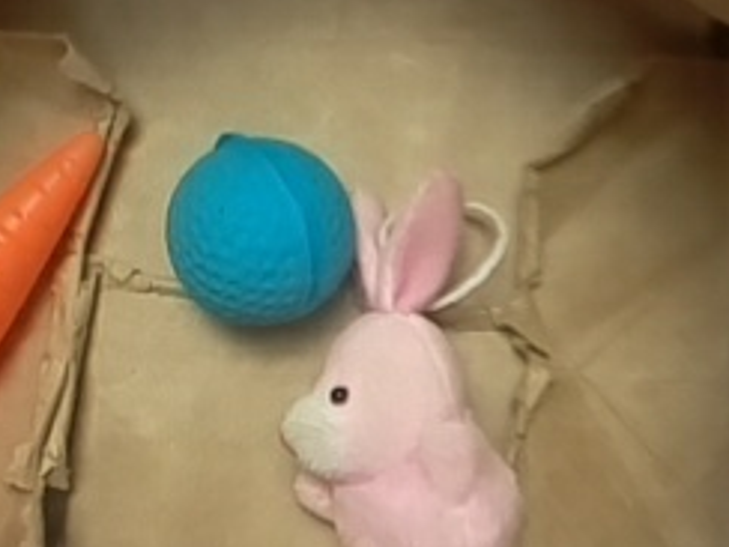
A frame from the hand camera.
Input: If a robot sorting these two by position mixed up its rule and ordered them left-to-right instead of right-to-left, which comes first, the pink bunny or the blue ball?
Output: the blue ball
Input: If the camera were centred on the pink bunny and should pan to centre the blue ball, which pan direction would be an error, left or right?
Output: right
